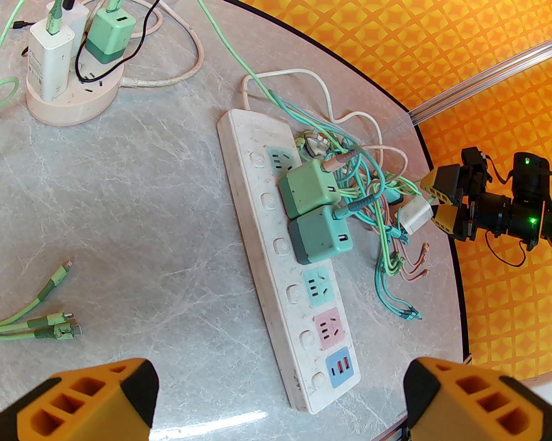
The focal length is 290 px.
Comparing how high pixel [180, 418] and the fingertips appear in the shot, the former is lower.
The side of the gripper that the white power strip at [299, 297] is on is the right.
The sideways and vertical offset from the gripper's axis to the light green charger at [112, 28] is 4.5 inches to the left and 6.1 inches up.
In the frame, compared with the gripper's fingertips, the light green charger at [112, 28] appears higher.
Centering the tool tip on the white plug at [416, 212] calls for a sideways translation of 9.7 inches to the right.
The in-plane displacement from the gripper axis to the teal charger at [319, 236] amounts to 1.9 inches to the right and 1.1 inches down.
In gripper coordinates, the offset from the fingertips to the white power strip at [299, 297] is 1.3 inches to the right, 3.2 inches down and 5.1 inches forward.
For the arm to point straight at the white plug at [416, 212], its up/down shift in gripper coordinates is 3.2 inches down.
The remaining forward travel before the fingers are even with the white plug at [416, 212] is 12.2 inches.
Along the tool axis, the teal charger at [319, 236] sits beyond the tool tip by 5.6 inches.
